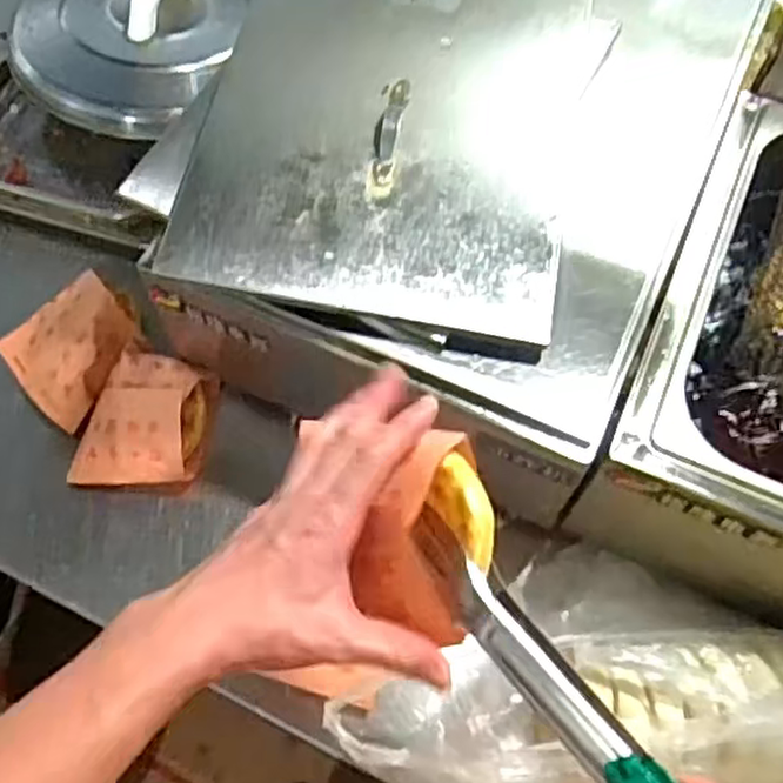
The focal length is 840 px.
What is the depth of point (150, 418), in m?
0.678
